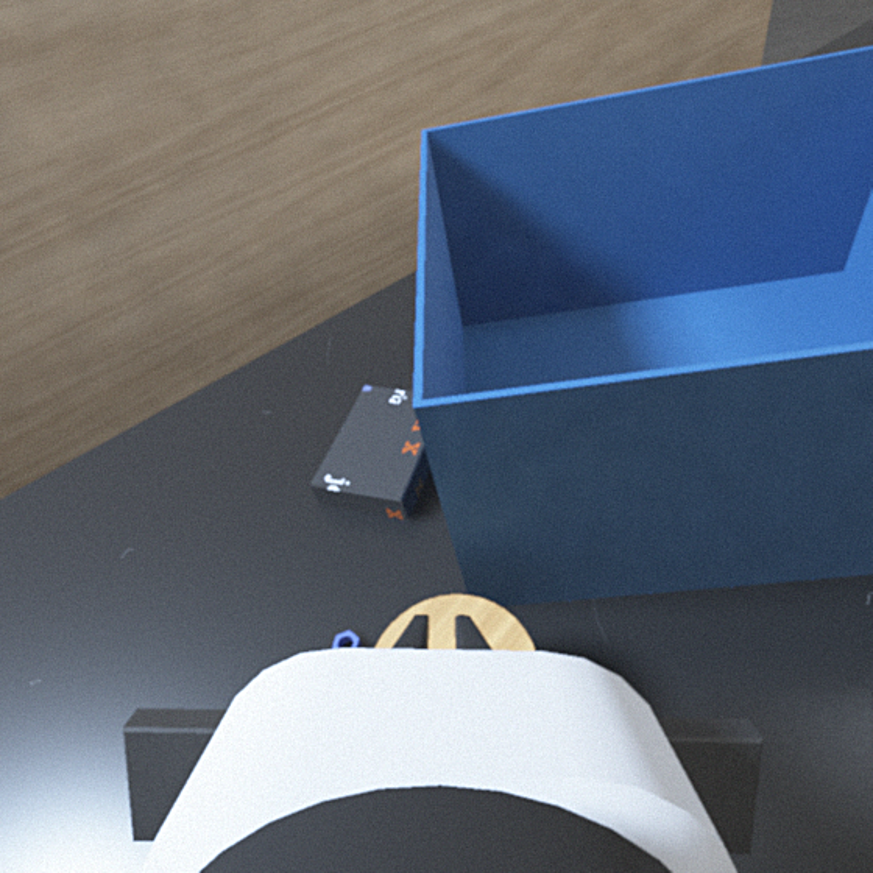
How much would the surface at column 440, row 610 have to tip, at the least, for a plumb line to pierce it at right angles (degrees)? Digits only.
0

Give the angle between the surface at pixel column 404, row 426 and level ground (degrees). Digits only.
0

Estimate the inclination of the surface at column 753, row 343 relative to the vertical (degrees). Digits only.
90

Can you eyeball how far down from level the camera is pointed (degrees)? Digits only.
47

